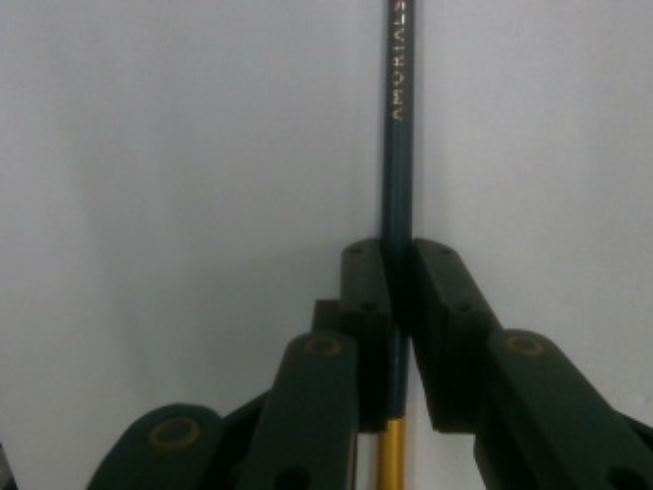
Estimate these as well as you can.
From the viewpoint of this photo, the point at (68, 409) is 15.7 centimeters away.
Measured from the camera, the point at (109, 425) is 15.8 centimeters away.
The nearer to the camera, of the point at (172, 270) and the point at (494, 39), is the point at (494, 39).
